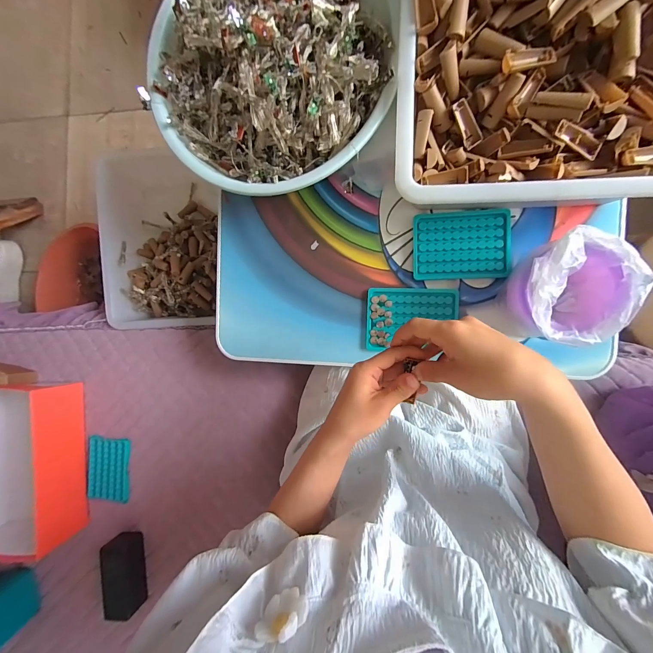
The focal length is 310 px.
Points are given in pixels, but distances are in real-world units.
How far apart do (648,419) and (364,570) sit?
402 millimetres

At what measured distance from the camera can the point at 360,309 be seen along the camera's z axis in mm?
475

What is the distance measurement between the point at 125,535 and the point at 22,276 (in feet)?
3.81

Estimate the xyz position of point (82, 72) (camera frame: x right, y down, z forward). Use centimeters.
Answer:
(-85.6, -88.9, 107.2)

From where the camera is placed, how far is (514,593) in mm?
231

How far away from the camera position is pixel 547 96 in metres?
0.31

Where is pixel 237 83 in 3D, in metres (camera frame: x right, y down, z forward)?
(-0.105, -0.287, 0.361)

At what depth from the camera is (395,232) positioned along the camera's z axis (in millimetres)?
464

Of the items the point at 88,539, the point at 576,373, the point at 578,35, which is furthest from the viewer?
the point at 88,539

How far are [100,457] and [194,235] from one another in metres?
0.49

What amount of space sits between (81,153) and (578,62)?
4.661 ft

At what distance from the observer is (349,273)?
1.568ft

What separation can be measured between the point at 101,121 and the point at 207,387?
114.1cm

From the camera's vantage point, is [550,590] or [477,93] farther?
[477,93]

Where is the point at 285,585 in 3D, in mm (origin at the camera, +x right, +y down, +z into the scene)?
(-33, 207, 245)

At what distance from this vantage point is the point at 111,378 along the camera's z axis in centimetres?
60.6

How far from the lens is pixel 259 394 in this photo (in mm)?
571

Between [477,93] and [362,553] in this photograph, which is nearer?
[362,553]

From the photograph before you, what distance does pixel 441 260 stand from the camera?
0.45m

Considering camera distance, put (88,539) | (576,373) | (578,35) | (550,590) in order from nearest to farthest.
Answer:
(550,590), (578,35), (576,373), (88,539)

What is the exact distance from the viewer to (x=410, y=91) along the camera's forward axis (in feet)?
1.11

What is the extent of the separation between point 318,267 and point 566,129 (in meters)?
0.33
